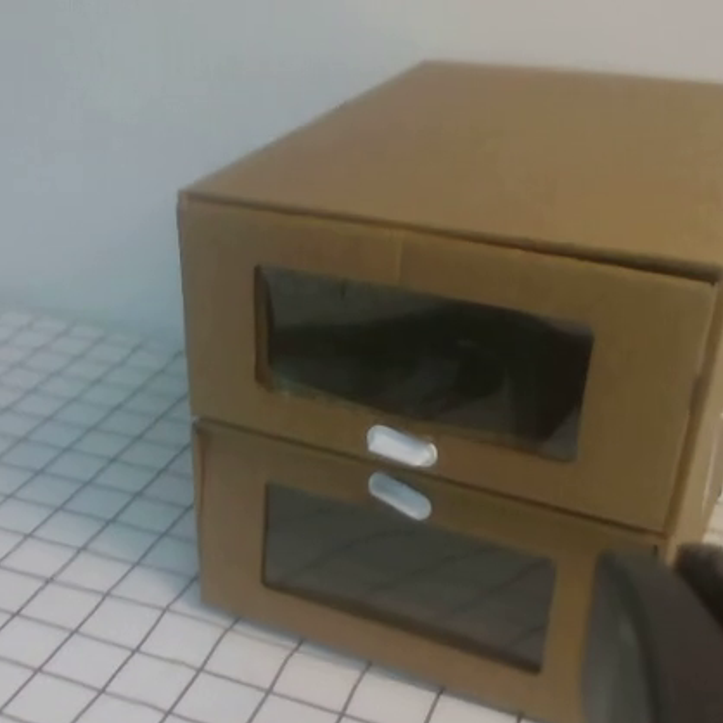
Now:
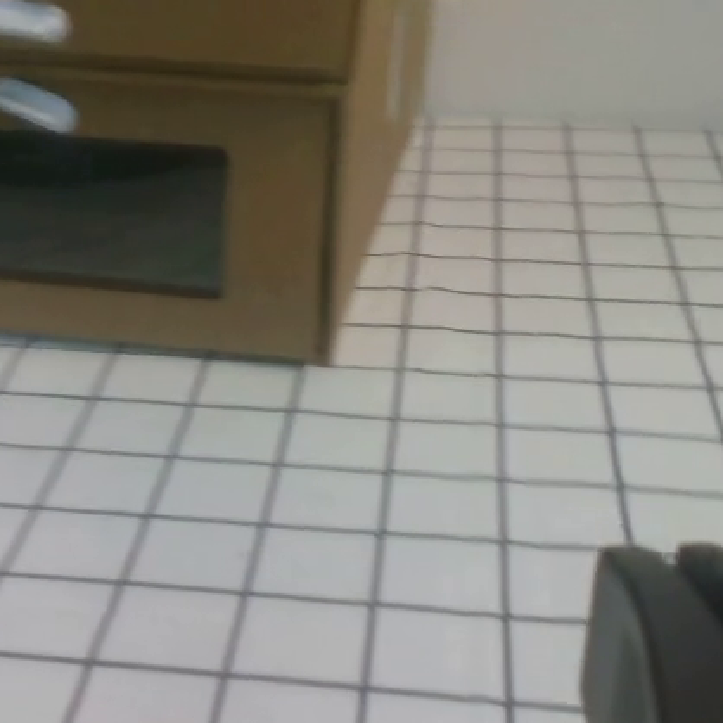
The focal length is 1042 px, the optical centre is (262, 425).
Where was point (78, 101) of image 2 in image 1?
[435, 500]
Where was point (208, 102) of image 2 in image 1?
[546, 527]
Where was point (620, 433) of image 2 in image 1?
out of view
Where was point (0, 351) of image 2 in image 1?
[344, 672]
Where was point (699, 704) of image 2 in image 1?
on the gripper
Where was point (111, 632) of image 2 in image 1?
out of view
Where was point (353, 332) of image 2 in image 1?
hidden
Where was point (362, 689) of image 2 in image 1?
out of view
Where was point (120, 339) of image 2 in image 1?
[443, 677]
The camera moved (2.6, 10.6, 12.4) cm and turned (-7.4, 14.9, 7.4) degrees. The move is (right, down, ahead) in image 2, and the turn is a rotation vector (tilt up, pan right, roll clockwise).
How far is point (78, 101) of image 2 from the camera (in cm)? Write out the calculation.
In image 1: (435, 500)
Lens distortion: small
Without the rotation = (435, 500) rotated by (7.4, -14.9, -7.4) degrees = (162, 360)
Disparity in y = 360 - 101 = 259 px
Pixels from centre = 360 - 425 = -65 px
Depth = (focal length · move down - pixels from centre · move ahead) / disparity = (1042 · 10.6 - (-65) · 12.4) / 259 = (11045.2 - (-806)) / 259 = 11851.2 / 259 = 45.8 cm
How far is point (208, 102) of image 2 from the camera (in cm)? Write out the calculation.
In image 1: (546, 527)
Lens distortion: small
Without the rotation = (546, 527) rotated by (7.4, -14.9, -7.4) degrees = (270, 372)
Disparity in y = 372 - 102 = 270 px
Pixels from centre = 372 - 425 = -53 px
Depth = (focal length · move down - pixels from centre · move ahead) / disparity = (1042 · 10.6 - (-53) · 12.4) / 270 = (11045.2 - (-657.2)) / 270 = 11702.4 / 270 = 43.3 cm
